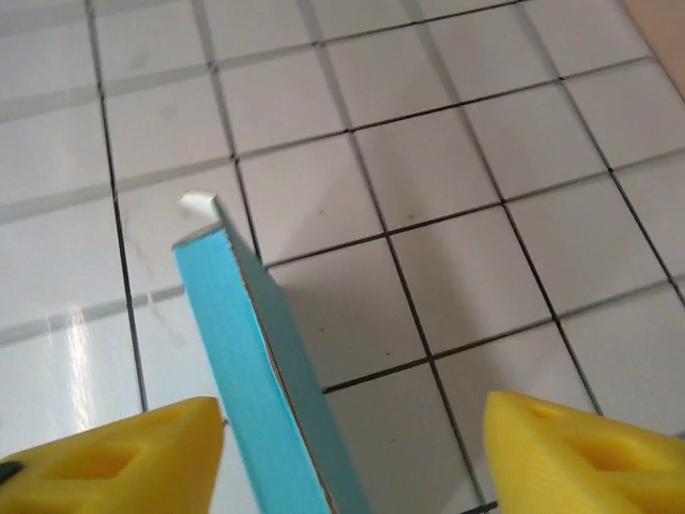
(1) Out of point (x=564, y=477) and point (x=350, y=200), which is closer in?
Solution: Point (x=564, y=477).
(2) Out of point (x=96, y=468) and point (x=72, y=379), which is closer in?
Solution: Point (x=96, y=468).
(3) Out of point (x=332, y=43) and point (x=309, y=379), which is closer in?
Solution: Point (x=309, y=379).
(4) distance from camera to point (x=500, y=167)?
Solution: About 35.4 centimeters.
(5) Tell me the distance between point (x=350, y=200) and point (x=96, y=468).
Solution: About 28.8 centimeters.
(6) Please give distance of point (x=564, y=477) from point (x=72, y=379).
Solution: About 32.4 centimeters.
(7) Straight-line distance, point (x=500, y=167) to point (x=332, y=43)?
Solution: About 19.4 centimeters.
